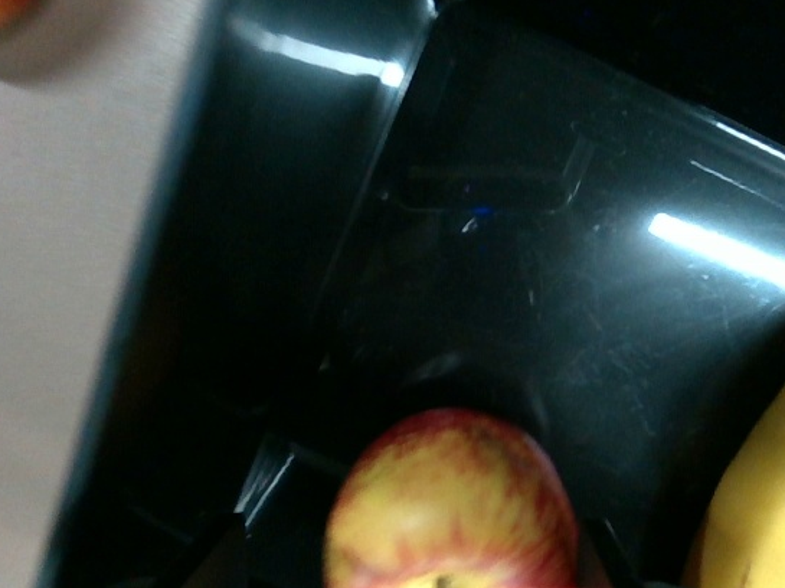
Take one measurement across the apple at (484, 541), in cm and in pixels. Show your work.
Actual span ≈ 6.6 cm
Edges: (324, 541), (578, 541)
Span in the image = 578 - 324 = 254 px
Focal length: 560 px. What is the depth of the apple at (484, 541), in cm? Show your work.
Depth = focal length · actual span / span in the image = 560 · 6.6 / 254 = 14.6 cm
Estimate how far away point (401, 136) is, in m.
0.175
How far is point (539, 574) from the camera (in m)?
0.135
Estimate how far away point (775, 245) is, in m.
0.173
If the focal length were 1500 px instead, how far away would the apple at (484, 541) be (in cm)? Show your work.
Depth = focal length · actual span / span in the image = 1500 · 6.6 / 254 = 39.0 cm
